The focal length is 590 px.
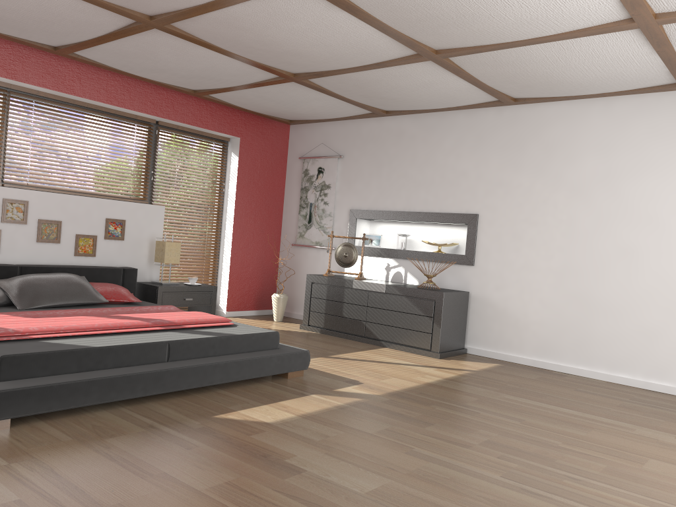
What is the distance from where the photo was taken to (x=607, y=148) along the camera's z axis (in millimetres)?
5008

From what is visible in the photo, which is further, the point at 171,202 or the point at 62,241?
the point at 171,202

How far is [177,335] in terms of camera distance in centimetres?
367

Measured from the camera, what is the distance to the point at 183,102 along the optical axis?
6.20m

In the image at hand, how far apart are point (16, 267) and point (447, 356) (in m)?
3.79

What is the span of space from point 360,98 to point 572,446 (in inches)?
143

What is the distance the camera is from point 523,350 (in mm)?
5403

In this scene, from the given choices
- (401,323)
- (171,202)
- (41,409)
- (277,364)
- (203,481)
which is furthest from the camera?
(171,202)

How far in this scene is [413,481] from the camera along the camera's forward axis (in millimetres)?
2447

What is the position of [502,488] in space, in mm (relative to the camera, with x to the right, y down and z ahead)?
(689, 985, 2450)

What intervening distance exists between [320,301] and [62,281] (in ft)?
8.61

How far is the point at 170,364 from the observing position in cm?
339

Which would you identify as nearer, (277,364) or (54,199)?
(277,364)

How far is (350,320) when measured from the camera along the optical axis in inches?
236

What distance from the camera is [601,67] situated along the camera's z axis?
13.3 feet

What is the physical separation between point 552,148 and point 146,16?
141 inches

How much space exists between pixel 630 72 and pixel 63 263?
4855mm

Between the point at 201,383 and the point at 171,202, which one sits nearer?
the point at 201,383

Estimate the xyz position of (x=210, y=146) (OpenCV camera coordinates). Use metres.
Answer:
(-1.46, -1.22, 6.71)

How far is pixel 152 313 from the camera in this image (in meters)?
4.14

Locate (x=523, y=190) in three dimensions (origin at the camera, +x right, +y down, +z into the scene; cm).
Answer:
(173, -59, 547)

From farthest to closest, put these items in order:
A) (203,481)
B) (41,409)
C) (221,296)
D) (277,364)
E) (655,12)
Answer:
(221,296) > (277,364) > (655,12) > (41,409) > (203,481)

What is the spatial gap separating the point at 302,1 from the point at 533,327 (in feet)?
11.5
